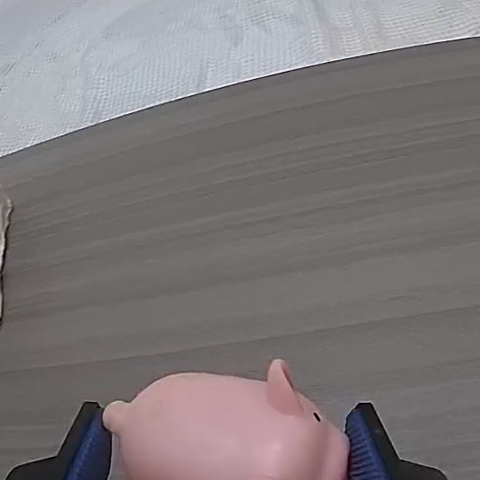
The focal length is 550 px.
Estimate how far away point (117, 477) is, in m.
0.15
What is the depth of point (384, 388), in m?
0.14
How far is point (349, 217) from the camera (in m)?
0.18
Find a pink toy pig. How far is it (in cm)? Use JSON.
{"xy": [246, 456], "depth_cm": 10.0}
